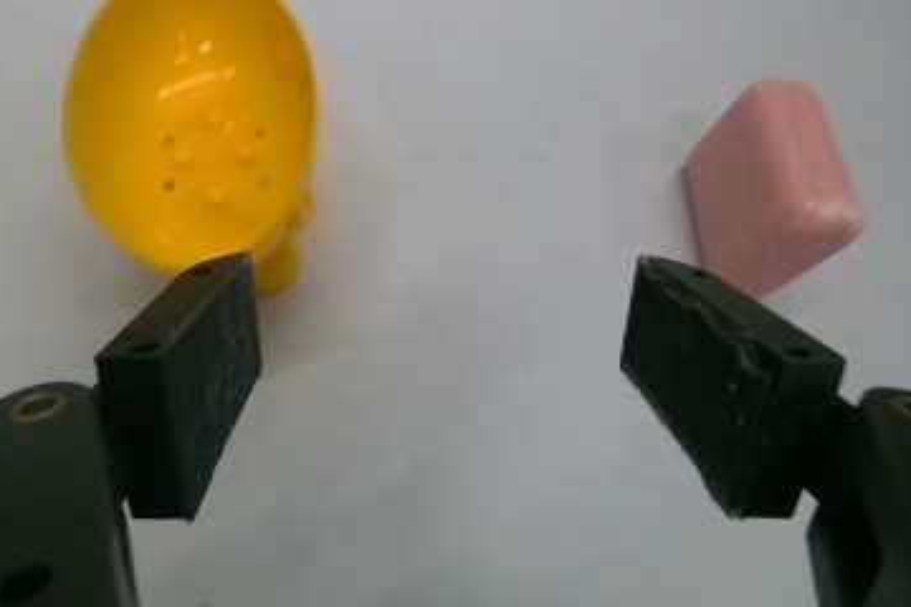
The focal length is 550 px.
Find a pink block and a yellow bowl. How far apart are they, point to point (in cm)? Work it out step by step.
Pink block: at (773, 188), depth ≈ 19.7 cm
Yellow bowl: at (193, 135), depth ≈ 18.5 cm
Difference across the image ≈ 20.5 cm
Depth difference = 19.7 − 18.5 = 1.2 cm
Distance = √(difference across the image² + depth difference²) = √(20.5² + 1.2²) = 20.5 cm
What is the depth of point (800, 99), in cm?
21.4
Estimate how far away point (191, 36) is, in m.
0.192
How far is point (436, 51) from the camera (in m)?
0.276
